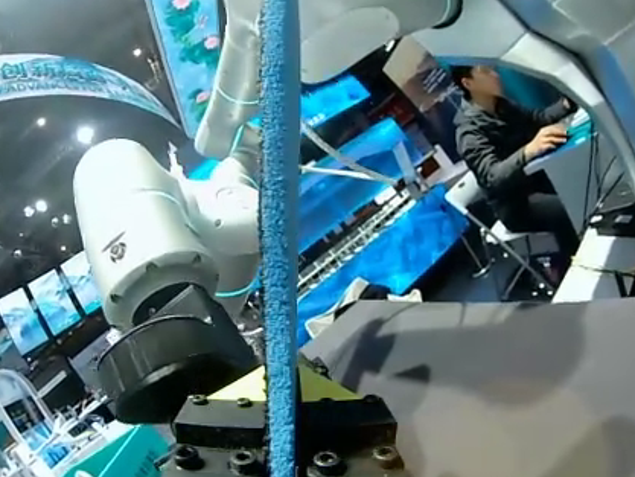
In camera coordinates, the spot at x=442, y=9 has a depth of 35.5 centimeters.
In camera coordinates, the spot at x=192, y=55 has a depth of 396.2 centimeters.
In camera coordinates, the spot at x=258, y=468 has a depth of 6.2 centimeters.
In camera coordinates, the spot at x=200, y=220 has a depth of 28.0 centimeters.
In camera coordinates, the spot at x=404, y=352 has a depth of 47.4 centimeters.
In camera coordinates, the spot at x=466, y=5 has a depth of 34.8 centimeters.
